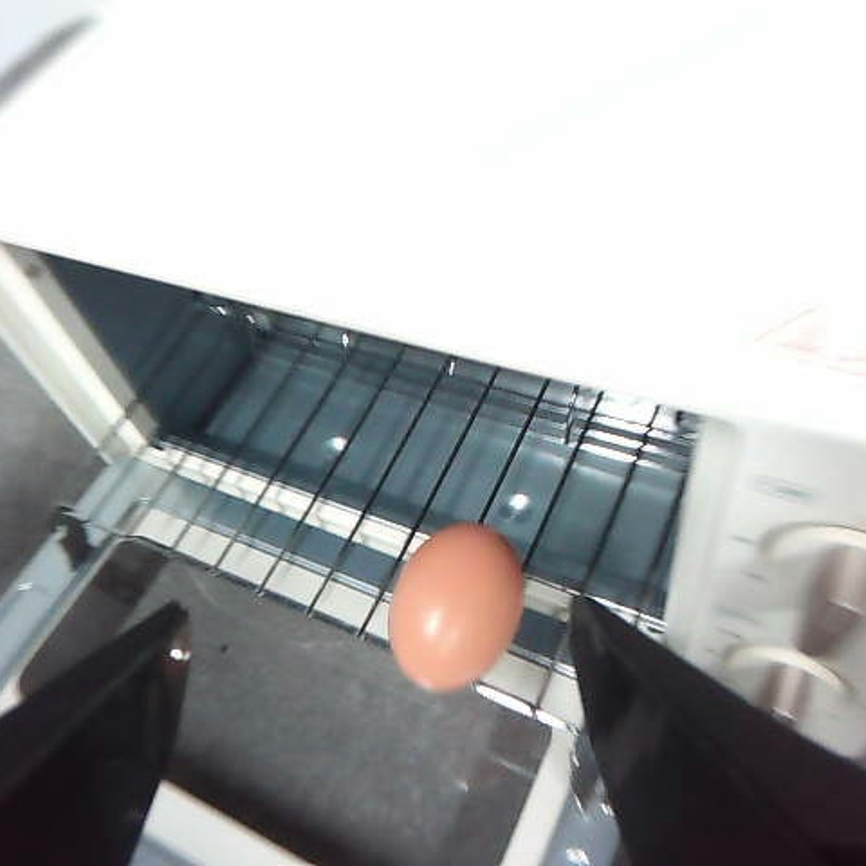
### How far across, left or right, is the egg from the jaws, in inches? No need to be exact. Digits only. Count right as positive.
1

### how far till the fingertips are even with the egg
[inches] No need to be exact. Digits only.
4

